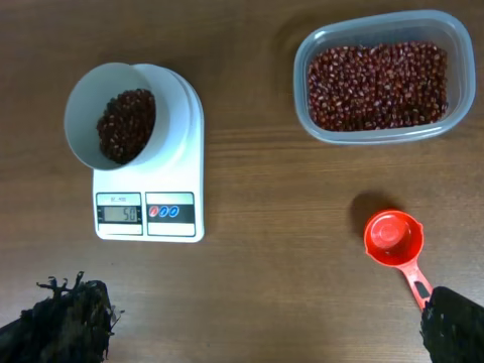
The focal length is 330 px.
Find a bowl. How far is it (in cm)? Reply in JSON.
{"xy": [420, 25], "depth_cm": 30.7}
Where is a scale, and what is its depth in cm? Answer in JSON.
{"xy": [147, 191], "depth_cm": 41.1}
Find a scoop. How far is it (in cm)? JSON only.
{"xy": [393, 236], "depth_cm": 35.3}
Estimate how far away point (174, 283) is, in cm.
41.9
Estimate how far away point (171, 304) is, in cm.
41.8
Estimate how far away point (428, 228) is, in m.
0.35
